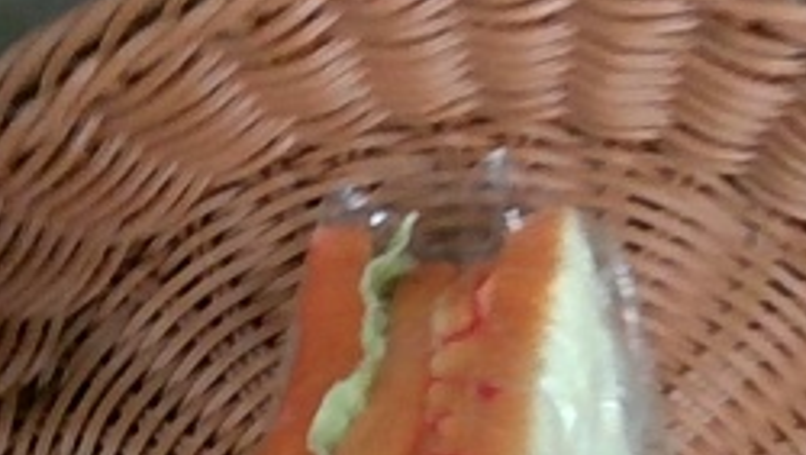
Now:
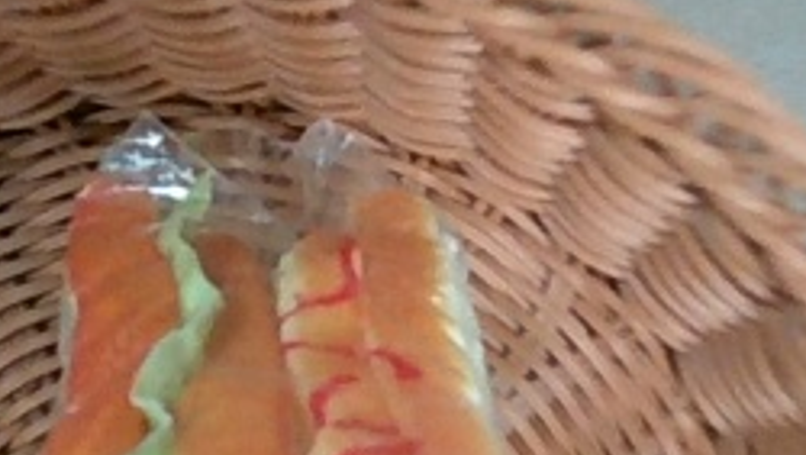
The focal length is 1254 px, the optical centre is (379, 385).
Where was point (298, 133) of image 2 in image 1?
[495, 143]
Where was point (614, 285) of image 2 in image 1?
out of view
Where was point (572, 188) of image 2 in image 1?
[776, 143]
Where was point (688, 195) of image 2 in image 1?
out of view
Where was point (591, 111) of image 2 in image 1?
out of view
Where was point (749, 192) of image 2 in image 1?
out of view
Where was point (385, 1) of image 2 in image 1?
out of view
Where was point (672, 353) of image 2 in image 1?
out of view
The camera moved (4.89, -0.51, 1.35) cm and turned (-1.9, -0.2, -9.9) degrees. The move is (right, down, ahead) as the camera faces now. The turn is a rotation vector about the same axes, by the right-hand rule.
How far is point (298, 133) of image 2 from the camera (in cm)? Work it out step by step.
In image 1: (495, 143)
Lens distortion: small
Without the rotation = (495, 143) rotated by (1.9, 0.2, 9.9) degrees = (544, 124)
Parallax in x = 544 - 298 = 246 px
Pixels from centre = 544 - 379 = 165 px
Depth = (focal length * move right - pixels from centre * move ahead) / parallax = (1254 * 4.89 - 165 * 1.35) / 246 = (6132.06 - 222.75) / 246 = 5909.31 / 246 = 24.0 cm
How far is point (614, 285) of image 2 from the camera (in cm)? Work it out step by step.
In image 1: out of view, so can't triangulate
Estimated depth: about 24.0 cm
